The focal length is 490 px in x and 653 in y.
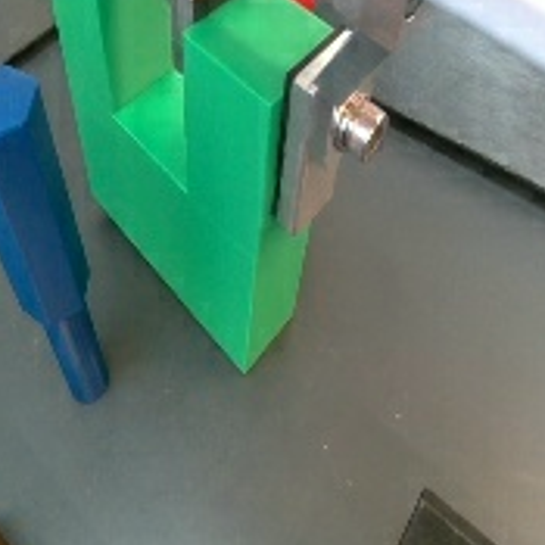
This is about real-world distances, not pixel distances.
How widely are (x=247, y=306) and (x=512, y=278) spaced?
0.398ft

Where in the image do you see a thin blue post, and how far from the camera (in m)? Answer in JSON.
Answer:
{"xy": [29, 232], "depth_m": 0.118}

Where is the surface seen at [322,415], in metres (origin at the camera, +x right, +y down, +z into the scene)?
(0.018, 0.040, 0.184)

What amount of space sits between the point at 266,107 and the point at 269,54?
0.01 m

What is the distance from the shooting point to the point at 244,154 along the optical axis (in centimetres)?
13.9

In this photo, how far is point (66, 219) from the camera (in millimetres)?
130

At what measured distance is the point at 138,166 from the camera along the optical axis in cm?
19.0

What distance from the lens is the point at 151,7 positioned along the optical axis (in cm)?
17.7

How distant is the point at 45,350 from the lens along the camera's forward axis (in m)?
0.19

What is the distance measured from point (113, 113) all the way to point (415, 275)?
137mm

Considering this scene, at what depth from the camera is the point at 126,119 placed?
186 mm

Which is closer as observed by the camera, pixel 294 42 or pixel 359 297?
pixel 294 42

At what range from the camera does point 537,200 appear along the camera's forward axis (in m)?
0.24

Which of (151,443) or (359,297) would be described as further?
(359,297)

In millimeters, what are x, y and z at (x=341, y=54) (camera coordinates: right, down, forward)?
(16, -39, 119)

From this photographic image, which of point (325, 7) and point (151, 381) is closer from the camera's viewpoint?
point (151, 381)

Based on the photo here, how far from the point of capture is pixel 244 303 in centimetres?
17.7

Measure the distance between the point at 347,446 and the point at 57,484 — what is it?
103 mm
